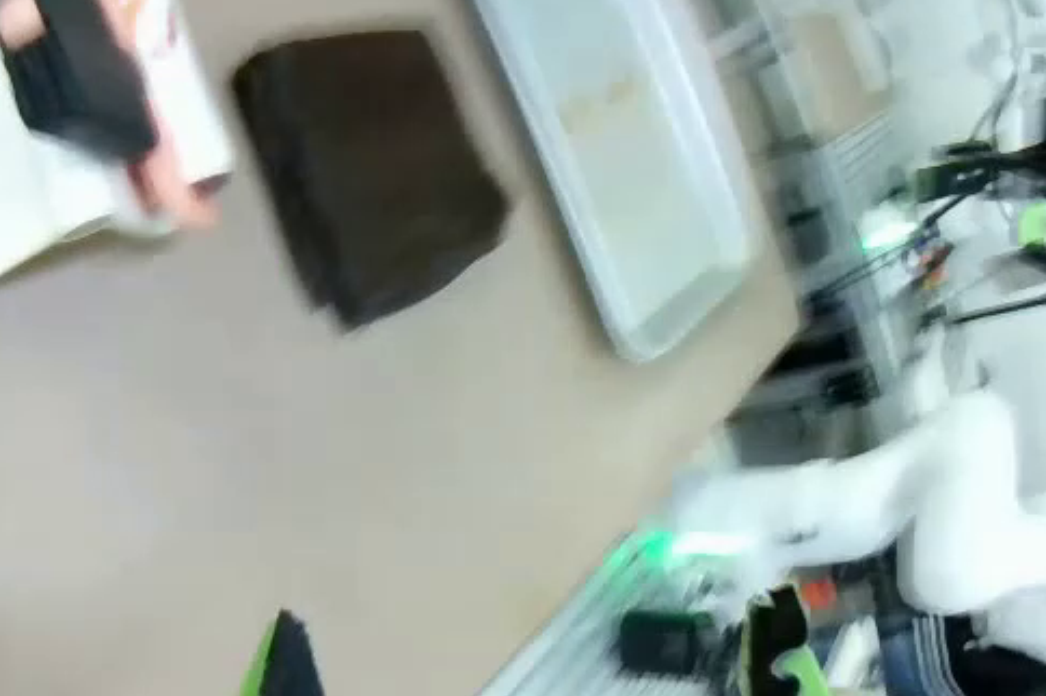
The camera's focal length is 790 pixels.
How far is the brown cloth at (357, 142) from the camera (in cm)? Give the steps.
Actual span ≈ 17.6 cm
Endpoints: (308, 39), (429, 295)
Apparent span = sqrt((429 - 308)^2 + (295 - 39)^2) = 283 px
Depth = focal length * actual span / apparent span = 790 * 17.6 / 283 = 49.1 cm
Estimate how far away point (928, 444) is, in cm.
76.7
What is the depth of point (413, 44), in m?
0.50
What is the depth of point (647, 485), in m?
0.64
